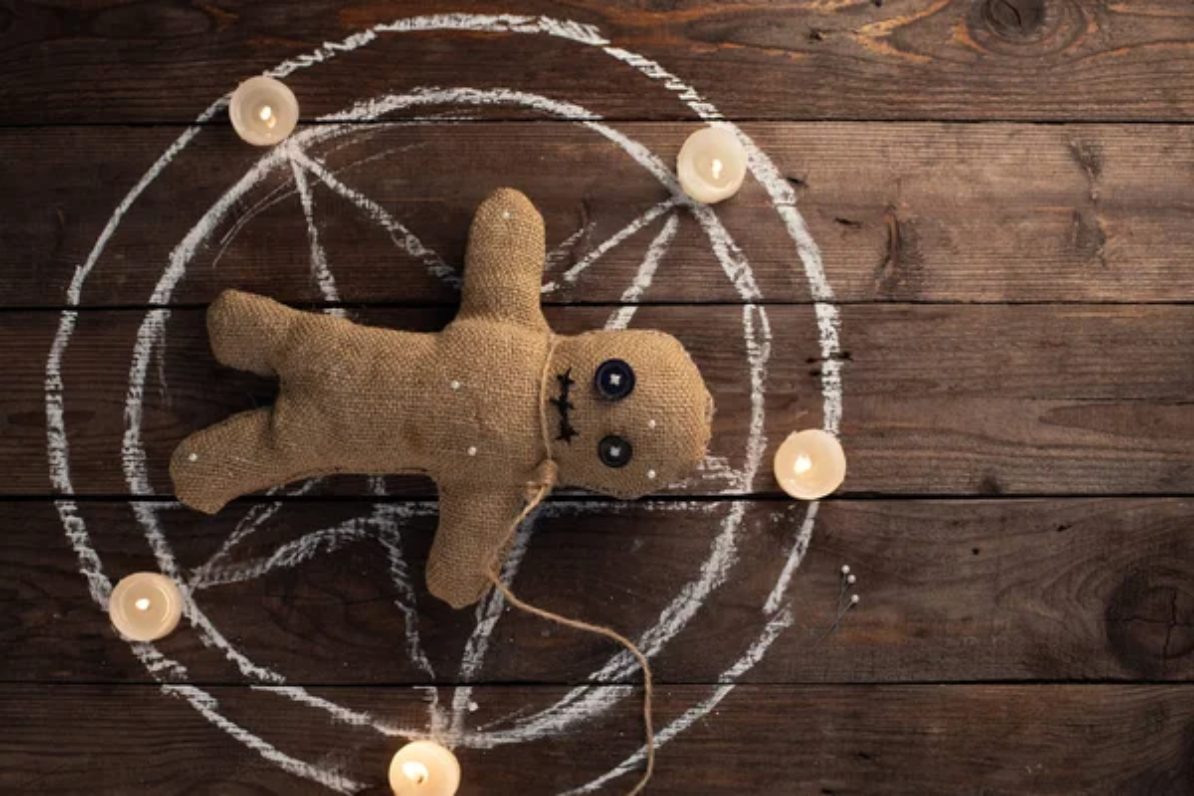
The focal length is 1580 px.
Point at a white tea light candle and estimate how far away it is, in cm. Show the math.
Location: (711, 166)
Edges: (703, 201), (719, 128)
Size in the image = √((719 − 703)² + (201 − 128)²) = 75 px
Real size ≈ 3.9 cm
Depth = focal length × real size / size in the image = 1580 × 3.9 / 75 = 82.2 cm
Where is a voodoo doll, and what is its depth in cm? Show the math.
Location: (452, 404)
Edges: (178, 448), (711, 400)
Size in the image = √((711 − 178)² + (448 − 400)²) = 535 px
Real size ≈ 26.0 cm
Depth = focal length × real size / size in the image = 1580 × 26.0 / 535 = 76.8 cm
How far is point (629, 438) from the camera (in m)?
0.743
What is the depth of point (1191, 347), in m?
0.847
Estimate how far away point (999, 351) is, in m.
0.843
